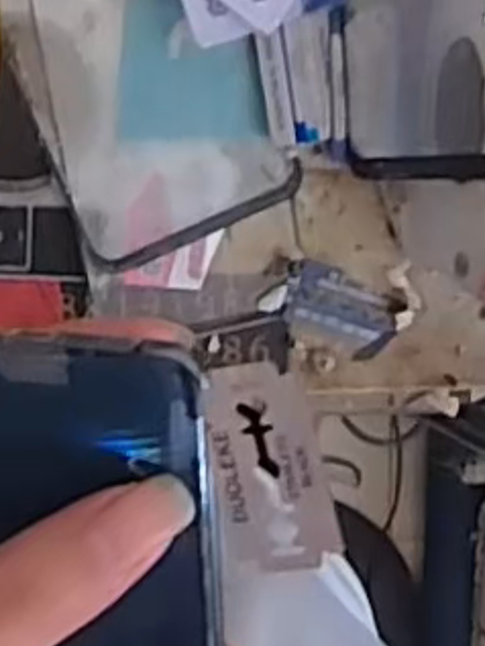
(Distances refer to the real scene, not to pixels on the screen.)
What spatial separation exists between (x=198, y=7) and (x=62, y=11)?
0.137ft

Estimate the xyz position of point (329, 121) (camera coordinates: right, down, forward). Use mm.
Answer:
(26, -62, 351)

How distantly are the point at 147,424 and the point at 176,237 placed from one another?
14.5 cm

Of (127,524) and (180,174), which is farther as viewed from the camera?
(180,174)

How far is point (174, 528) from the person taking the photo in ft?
0.726

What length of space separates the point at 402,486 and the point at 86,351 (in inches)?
51.12

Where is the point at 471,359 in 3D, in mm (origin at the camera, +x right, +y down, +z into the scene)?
(76, 12, 387)

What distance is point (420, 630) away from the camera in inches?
57.77

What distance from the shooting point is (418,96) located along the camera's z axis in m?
0.353

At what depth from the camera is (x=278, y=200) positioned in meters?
0.360

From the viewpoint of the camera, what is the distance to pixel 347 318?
379 mm

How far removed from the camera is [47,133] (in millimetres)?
335

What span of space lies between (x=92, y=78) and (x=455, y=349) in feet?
0.493

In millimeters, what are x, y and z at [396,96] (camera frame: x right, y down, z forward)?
(47, -70, 355)

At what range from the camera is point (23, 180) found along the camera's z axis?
1.137 ft

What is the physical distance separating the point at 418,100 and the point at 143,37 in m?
0.087

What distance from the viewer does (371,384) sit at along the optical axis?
385 mm

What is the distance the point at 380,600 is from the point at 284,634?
1065 millimetres

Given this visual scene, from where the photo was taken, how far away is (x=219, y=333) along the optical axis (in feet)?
1.224
